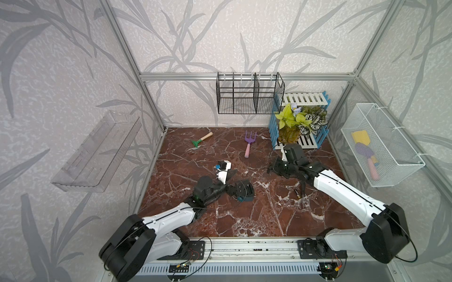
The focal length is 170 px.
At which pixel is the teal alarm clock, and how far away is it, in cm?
(244, 193), 87.4 cm
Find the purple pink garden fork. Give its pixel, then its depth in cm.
(249, 140), 115.5 cm
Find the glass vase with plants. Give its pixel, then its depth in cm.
(294, 120), 93.9 cm
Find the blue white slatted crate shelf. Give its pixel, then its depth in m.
(308, 99), 0.990 m
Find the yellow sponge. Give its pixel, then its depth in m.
(358, 135), 0.872 m
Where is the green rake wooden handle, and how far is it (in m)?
(196, 142), 1.143 m
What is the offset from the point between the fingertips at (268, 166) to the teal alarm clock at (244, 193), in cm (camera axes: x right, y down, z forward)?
-11.4, 14.5, 4.0
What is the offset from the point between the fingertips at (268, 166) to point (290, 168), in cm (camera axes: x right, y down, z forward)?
5.9, -1.3, -15.6
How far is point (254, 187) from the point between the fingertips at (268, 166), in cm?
18.0
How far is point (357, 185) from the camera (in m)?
0.988
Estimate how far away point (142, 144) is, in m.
1.027
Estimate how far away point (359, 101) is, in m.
0.966
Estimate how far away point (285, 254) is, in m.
0.745
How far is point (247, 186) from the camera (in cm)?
89.5
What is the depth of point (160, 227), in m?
0.472
